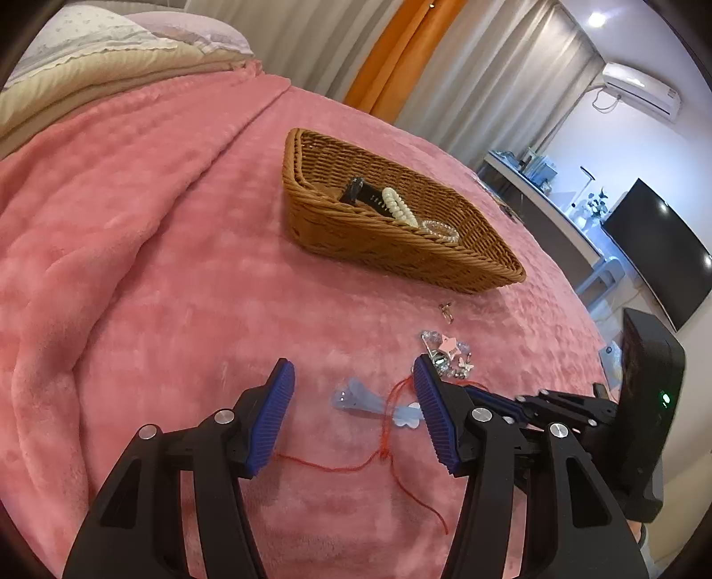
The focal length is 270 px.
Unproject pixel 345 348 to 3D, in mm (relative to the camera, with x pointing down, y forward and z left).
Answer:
(34, 175, 6)

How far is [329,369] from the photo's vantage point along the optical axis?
0.159m

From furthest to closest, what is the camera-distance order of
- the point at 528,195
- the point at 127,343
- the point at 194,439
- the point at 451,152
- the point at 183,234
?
the point at 451,152 > the point at 528,195 > the point at 183,234 > the point at 127,343 > the point at 194,439

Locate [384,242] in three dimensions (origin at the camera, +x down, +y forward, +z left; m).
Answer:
(-0.040, 0.212, -0.023)

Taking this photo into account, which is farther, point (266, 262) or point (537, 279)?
point (537, 279)

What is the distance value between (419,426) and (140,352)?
0.169 metres

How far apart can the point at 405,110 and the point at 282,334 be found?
6.954ft

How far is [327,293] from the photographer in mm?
201

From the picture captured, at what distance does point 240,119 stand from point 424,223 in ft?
1.118

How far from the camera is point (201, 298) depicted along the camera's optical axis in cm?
14.7

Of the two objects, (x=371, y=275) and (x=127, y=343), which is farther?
(x=371, y=275)

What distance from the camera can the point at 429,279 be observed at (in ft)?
0.899

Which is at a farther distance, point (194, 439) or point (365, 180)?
point (365, 180)

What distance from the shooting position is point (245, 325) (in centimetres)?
15.1

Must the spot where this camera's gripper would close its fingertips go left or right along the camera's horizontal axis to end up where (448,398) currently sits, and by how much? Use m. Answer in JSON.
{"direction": "right", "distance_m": 0.033}

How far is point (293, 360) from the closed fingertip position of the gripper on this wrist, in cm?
4.1

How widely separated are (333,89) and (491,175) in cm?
155.1

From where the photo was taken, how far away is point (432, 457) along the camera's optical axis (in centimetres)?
14.4

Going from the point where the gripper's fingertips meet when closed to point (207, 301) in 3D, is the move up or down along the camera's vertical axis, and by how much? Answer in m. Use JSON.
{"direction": "up", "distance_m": 0.031}

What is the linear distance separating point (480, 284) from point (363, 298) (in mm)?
153

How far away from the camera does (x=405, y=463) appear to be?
5.31 inches

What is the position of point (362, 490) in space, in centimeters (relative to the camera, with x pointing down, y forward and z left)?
(10.0, 11.4, -0.3)

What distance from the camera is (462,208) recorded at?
0.384 meters

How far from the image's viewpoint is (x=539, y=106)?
1.576 meters

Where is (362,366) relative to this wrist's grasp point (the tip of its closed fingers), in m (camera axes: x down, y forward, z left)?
(0.011, 0.040, -0.004)

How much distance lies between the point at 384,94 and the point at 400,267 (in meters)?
1.928

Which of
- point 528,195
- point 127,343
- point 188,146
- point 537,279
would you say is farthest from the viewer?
point 528,195
